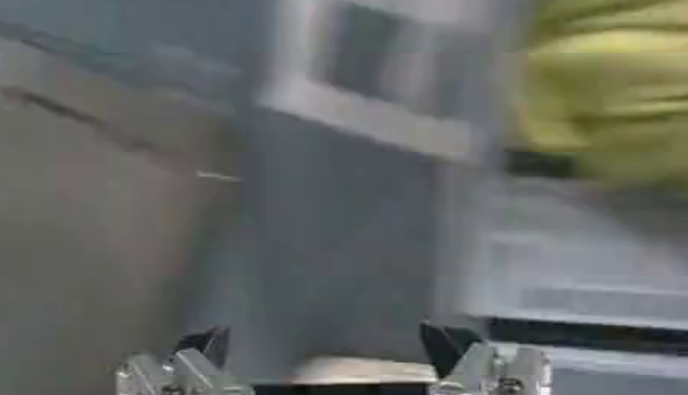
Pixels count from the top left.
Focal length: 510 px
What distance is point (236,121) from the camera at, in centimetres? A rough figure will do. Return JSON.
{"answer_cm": 53}
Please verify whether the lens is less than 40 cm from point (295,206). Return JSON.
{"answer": false}
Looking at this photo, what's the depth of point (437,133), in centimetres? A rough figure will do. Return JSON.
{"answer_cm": 53}
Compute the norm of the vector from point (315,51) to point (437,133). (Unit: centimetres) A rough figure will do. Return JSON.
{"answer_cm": 15}
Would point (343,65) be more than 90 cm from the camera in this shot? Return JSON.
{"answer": false}
